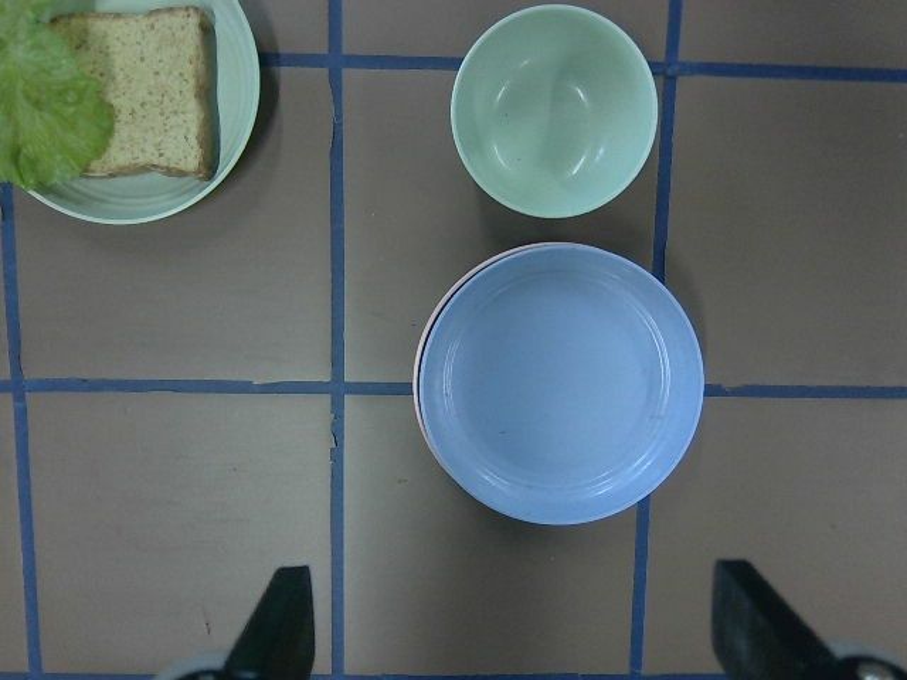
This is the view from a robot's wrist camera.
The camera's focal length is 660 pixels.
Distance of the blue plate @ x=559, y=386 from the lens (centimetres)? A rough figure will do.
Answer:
The camera is 50 cm from the blue plate @ x=559, y=386.
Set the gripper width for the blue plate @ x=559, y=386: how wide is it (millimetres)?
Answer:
209 mm, roughly.
